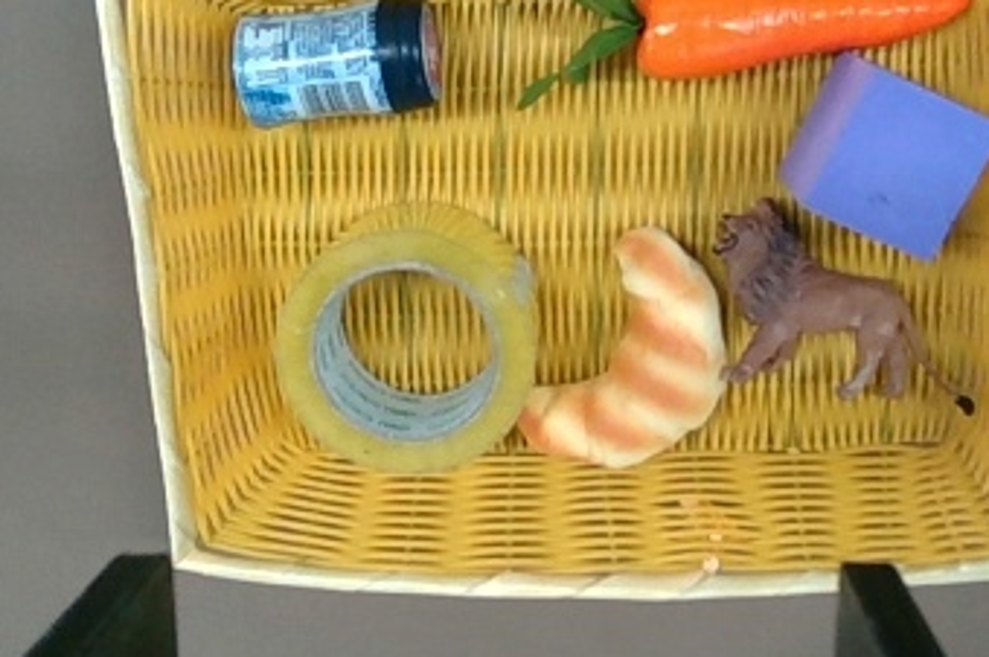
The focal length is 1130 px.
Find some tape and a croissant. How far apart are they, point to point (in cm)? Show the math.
Tape: pixel (388, 428), depth ≈ 48.8 cm
Croissant: pixel (626, 414), depth ≈ 50.0 cm
Offset across the image ≈ 10.4 cm
Depth offset = 50.0 - 48.8 = 1.2 cm
Total distance = √(offset across the image² + depth offset²) = √(10.4² + 1.2²) = 10.5 cm
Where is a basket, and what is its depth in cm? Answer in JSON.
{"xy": [801, 481], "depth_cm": 51.7}
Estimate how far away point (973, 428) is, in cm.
50.9
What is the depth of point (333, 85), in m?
0.462
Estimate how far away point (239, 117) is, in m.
0.511
